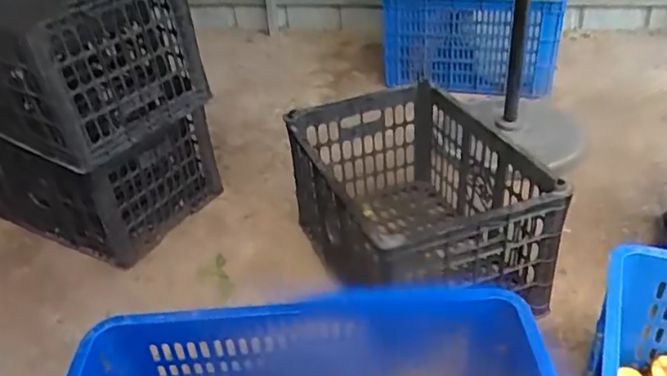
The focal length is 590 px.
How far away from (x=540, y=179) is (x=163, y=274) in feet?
2.486

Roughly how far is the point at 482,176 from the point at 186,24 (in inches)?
24.93

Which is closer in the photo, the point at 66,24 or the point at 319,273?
the point at 66,24

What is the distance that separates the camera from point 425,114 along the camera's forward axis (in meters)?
1.248

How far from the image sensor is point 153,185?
1.231 metres

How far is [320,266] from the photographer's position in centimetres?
128.0

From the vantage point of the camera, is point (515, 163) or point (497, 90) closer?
point (515, 163)

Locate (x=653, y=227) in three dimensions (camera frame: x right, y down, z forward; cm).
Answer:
(71.4, 8.9, 131.7)

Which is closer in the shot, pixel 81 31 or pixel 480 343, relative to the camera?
pixel 480 343

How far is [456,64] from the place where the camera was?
1.693 meters

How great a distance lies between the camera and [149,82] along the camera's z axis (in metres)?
1.097

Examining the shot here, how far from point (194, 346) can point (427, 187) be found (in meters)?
0.766

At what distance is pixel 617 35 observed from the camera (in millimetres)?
1994

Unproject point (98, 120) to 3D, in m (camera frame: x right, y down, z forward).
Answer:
(-0.415, -0.119, 1.042)

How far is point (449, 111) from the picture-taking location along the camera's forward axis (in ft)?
3.892

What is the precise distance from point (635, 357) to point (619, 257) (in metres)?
0.181

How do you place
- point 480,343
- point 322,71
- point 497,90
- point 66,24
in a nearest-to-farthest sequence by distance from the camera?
1. point 480,343
2. point 66,24
3. point 497,90
4. point 322,71

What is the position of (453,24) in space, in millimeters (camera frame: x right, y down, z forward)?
(296, -404, 1460)

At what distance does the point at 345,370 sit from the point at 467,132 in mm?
568

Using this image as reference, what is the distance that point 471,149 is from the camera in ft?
3.880

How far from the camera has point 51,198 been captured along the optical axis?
1.276 meters

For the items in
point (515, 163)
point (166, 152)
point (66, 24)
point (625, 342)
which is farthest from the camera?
point (166, 152)

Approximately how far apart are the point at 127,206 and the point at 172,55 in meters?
0.317
